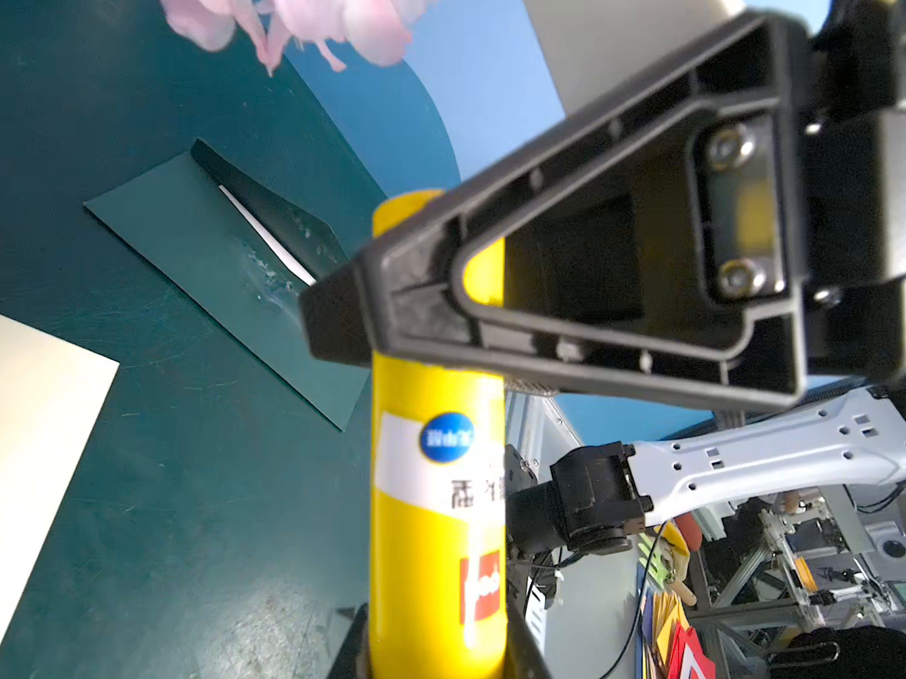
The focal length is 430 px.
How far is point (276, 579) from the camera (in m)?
0.26
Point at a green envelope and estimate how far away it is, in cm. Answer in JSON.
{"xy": [169, 210], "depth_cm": 30.3}
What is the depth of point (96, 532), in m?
0.20
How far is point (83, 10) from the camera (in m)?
0.32
